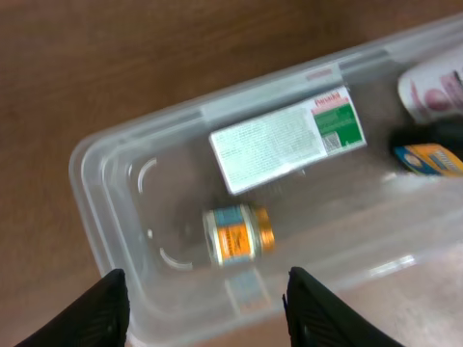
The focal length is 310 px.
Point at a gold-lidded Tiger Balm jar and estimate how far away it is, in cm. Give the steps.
Location: (238, 226)
Edge pixels: (233, 206), (244, 261)
Size in pixels = √((244 − 233)² + (261 − 206)²) = 56 px
Actual size ≈ 4.4 cm
Distance = focal length × actual size ÷ size in pixels = 310 × 4.4 ÷ 56 = 24.4 cm
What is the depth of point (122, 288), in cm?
9.1
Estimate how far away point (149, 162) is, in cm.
27.9
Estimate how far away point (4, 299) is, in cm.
27.3
